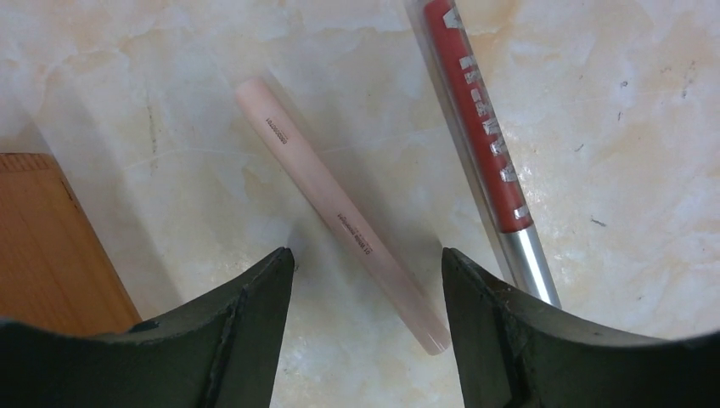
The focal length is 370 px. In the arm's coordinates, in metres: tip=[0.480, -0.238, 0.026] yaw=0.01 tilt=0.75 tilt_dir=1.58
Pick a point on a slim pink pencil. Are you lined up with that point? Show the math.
Slim pink pencil: at (273, 125)
Spot straight below the gripper: (365, 250)
Offset right in the image ≈ -0.036 m
Offset up in the image ≈ 0.050 m
Image right, in the arm's axes = (cos(yaw), sin(yaw)) = (cos(0.01), sin(0.01)) = (1.000, 0.010)
Image up, in the arm's axes = (-sin(yaw), cos(yaw)) = (-0.010, 1.000)
Move = offset right × image right + offset up × image up = -0.036 × (1.000, 0.010) + 0.050 × (-0.010, 1.000) = (-0.036, 0.050) m
Goal = tip + move = (0.480, -0.238) + (-0.036, 0.050) = (0.444, -0.188) m
Distance to move = √((-0.036)² + 0.050²) = 0.062 m
Lined up (within 0.02 m)? 0.062 ≥ 0.02, so no
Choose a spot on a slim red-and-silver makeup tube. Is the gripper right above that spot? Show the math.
Slim red-and-silver makeup tube: at (514, 223)
Spot straight below the gripper: (365, 250)
Offset right in the image ≈ 0.056 m
Offset up in the image ≈ 0.012 m
Image right, in the arm's axes = (cos(yaw), sin(yaw)) = (cos(0.01), sin(0.01)) = (1.000, 0.010)
Image up, in the arm's axes = (-sin(yaw), cos(yaw)) = (-0.010, 1.000)
Move = offset right × image right + offset up × image up = 0.056 × (1.000, 0.010) + 0.012 × (-0.010, 1.000) = (0.056, 0.013) m
Goal = tip + move = (0.480, -0.238) + (0.056, 0.013) = (0.536, -0.225) m
Distance to move = √(0.056² + 0.013²) = 0.057 m
Lined up (within 0.02 m)? 0.057 ≥ 0.02, so no
